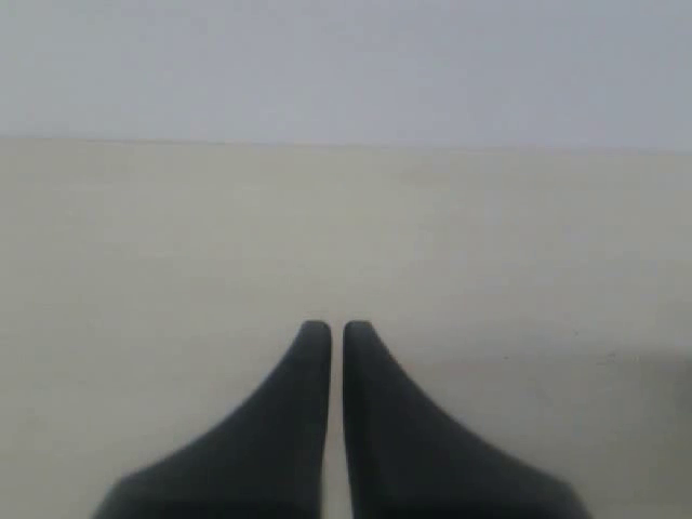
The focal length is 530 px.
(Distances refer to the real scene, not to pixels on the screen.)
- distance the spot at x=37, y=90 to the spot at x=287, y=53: 306 mm
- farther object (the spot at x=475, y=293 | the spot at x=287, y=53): the spot at x=287, y=53
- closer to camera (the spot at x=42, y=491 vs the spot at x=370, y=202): the spot at x=42, y=491
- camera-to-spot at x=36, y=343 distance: 387 mm
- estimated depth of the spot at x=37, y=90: 641 mm
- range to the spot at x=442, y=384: 359 mm
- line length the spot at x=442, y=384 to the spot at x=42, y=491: 243 mm
